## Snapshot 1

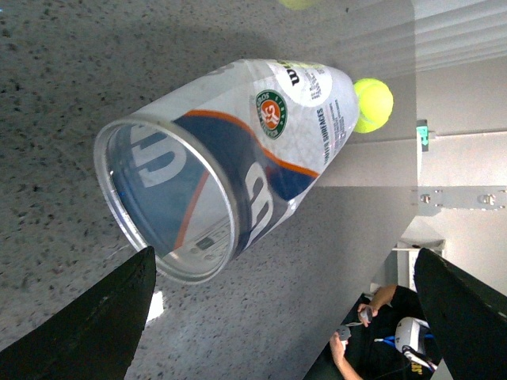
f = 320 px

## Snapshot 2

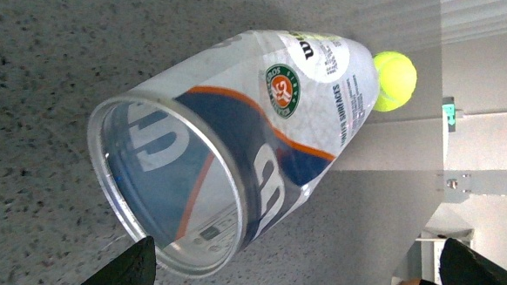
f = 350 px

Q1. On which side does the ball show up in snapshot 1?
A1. Right

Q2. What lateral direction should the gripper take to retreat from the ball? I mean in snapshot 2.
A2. Left

